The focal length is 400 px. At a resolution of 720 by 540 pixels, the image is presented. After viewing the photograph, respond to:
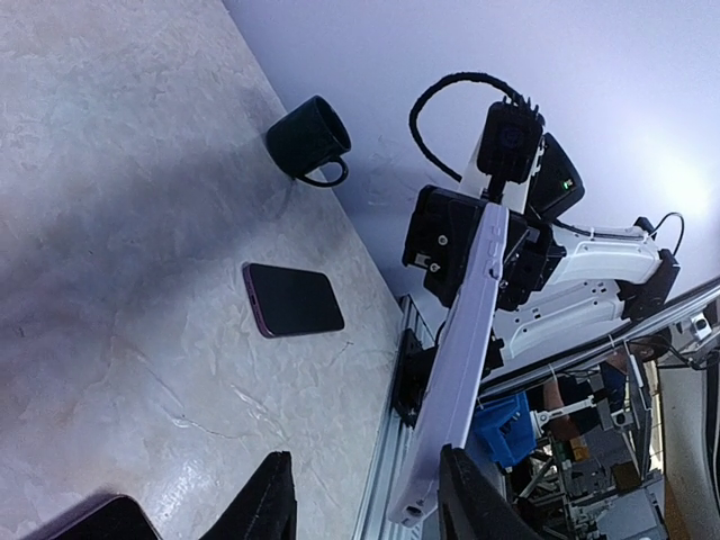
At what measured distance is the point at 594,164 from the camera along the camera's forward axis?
0.616 metres

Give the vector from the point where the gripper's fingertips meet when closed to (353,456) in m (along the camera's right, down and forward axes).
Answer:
(-0.009, 0.138, 0.282)

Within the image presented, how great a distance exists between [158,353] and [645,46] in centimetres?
83.3

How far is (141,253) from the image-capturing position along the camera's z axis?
24.8 centimetres

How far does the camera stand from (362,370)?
0.479m

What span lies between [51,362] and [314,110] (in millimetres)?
410

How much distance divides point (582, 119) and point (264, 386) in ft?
2.140

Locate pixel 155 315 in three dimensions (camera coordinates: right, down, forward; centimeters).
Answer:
(-13.6, 3.0, 24.0)

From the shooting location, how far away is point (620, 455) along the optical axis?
3038mm

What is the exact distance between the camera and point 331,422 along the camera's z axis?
36.9 cm

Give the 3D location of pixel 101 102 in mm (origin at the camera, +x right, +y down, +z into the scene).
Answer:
(-209, -135, 253)

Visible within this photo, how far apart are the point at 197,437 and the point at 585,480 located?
4.061 m

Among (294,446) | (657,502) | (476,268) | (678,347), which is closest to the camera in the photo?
(476,268)

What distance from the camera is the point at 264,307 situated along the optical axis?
0.345m

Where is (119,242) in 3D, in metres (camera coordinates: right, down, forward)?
(-0.162, -0.019, 0.233)

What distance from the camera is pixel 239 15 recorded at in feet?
2.067

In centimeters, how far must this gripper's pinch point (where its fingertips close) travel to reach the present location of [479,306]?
7.2

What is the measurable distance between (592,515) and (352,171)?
3.557 metres

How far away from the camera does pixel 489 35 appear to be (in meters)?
0.569

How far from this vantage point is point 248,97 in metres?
0.506

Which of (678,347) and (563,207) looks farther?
(678,347)

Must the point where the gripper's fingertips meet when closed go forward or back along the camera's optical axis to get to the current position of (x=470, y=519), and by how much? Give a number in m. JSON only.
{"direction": "back", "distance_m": 0.030}

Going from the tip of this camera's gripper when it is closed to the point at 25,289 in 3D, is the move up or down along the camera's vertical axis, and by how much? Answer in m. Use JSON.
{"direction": "up", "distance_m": 0.041}

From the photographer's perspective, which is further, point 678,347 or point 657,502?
point 657,502

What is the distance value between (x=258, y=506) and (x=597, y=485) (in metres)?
4.115

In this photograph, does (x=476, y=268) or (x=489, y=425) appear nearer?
(x=476, y=268)

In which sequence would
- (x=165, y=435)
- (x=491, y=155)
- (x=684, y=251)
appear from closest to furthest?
(x=165, y=435)
(x=491, y=155)
(x=684, y=251)
